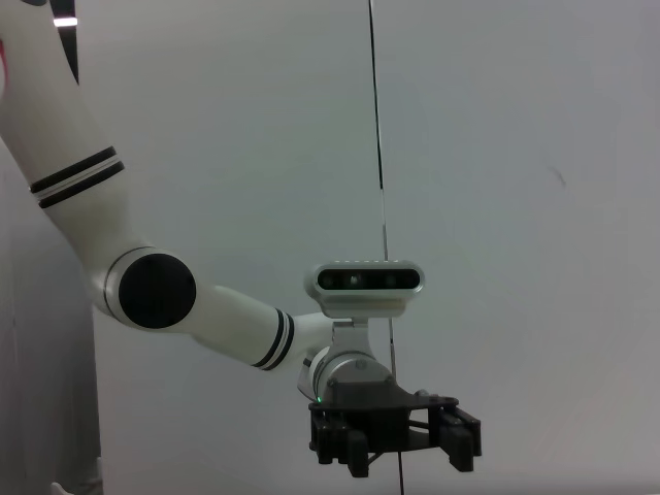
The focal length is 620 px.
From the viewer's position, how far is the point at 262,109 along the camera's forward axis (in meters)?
0.808

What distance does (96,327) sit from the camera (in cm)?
78.0

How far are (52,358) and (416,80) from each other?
0.852 metres

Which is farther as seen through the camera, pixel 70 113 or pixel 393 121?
pixel 393 121

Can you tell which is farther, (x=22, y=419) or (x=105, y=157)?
(x=22, y=419)

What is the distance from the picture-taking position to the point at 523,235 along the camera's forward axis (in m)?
0.782

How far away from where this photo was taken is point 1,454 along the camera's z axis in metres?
1.158

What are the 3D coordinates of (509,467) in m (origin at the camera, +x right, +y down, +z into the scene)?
(0.214, 0.271, 0.779)

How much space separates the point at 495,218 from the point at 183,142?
41.0cm

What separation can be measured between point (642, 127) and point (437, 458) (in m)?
0.480

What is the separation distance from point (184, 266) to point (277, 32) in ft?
1.435

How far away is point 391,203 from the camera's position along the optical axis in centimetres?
79.2

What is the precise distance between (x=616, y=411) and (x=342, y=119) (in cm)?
49.7

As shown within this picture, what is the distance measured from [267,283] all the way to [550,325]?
35.7 cm

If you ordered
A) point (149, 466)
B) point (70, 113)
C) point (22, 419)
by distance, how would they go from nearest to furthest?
1. point (70, 113)
2. point (149, 466)
3. point (22, 419)

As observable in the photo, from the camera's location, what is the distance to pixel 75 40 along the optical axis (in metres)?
0.827

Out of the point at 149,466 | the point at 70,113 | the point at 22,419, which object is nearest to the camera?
the point at 70,113

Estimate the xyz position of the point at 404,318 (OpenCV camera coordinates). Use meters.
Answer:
(0.086, 0.087, 0.787)

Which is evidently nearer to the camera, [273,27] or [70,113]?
[70,113]

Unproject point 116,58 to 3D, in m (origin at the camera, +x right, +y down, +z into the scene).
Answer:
(-0.285, -0.246, 0.813)

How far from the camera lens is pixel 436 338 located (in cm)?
78.5

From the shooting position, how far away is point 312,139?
0.802 metres

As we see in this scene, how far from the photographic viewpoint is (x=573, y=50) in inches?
30.82
